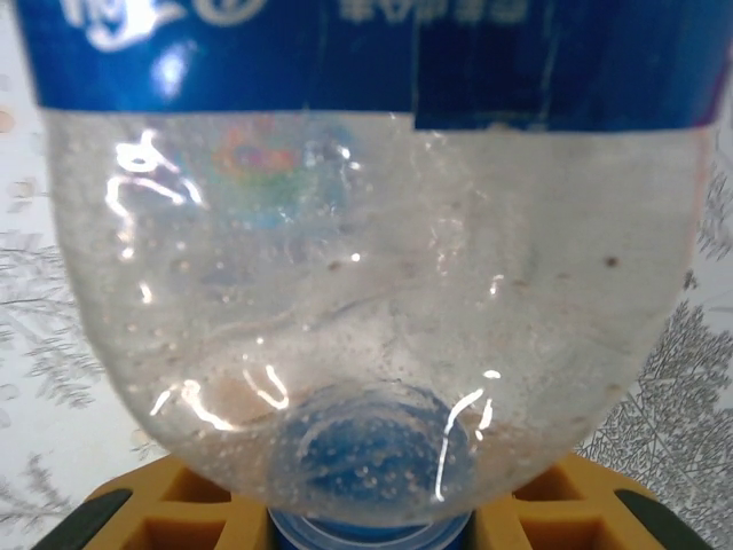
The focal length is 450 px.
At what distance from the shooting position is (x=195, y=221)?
0.165m

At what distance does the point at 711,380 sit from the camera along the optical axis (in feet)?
0.717

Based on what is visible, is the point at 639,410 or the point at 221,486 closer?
the point at 221,486

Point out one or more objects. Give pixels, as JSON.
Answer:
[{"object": "blue-labelled bottle", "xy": [367, 285]}]

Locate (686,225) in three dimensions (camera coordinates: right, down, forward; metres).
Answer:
(0.143, -0.022, 0.200)

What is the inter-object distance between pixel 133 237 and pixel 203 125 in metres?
0.050

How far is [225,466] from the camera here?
7.0cm

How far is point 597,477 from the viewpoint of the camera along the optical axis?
67 millimetres

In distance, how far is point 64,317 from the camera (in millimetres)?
181

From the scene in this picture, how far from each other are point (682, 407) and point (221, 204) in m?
0.232

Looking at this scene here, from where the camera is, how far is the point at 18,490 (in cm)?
18.8

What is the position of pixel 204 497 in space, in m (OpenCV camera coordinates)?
(-0.024, 0.032, 0.065)

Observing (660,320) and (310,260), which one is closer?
(310,260)

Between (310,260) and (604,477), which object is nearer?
(604,477)

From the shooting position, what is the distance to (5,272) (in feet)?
0.578

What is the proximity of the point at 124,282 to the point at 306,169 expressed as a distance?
0.081 meters

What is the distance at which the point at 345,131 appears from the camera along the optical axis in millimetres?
166

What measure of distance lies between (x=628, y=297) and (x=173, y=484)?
17.3cm
